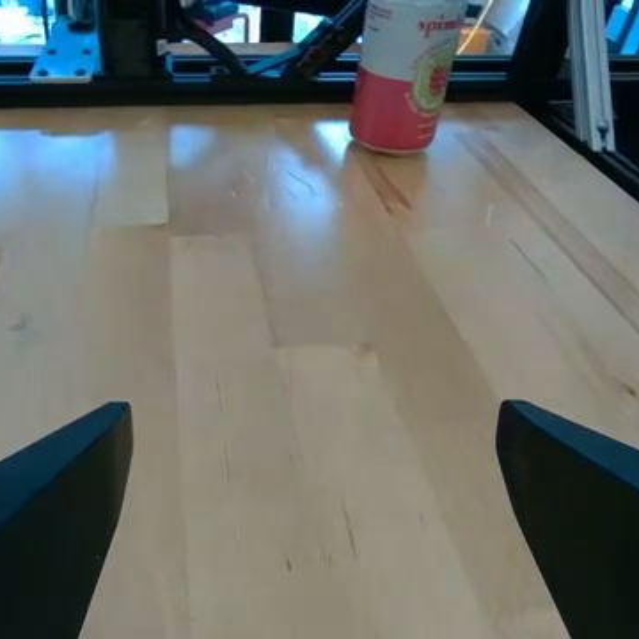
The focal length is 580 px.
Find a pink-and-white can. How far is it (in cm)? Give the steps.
Pixel: (405, 80)
Edges: (359, 67), (447, 80)
Size in pixels = √((447 - 359)² + (80 - 67)²) = 89 px
Real size ≈ 6.1 cm
Distance = focal length × real size / size in pixels = 580 × 6.1 / 89 = 39.8 cm
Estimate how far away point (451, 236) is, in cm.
35.3
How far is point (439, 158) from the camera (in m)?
0.435
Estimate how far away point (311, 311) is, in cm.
29.5
